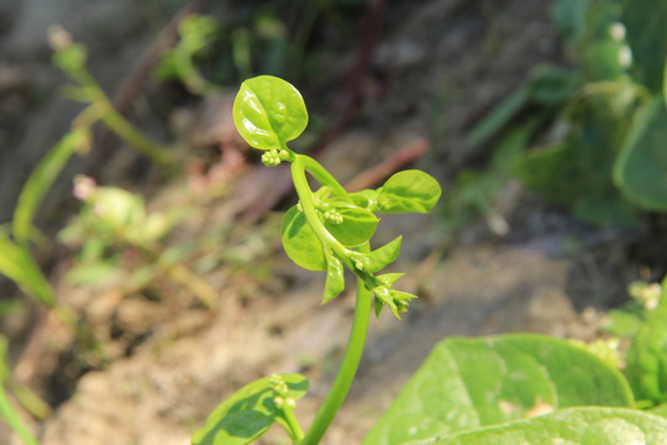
The distance between the lens and the surface at (661, 317) is 38.0 cm.
The distance separating the glossy green leaf at pixel (269, 113) and the surface at (661, 317) is roughly 18.3 cm.
distance from the surface at (636, 377) to the surface at (345, 250) is roughly 16.1 cm
From the camera's viewpoint, the closer of the surface at (636, 377) and the glossy green leaf at pixel (269, 113) is the glossy green leaf at pixel (269, 113).
From where the picture was taken, the surface at (339, 219) is about 28.6 cm away.
The photo places the surface at (345, 250) at a depth of 28.5 cm.
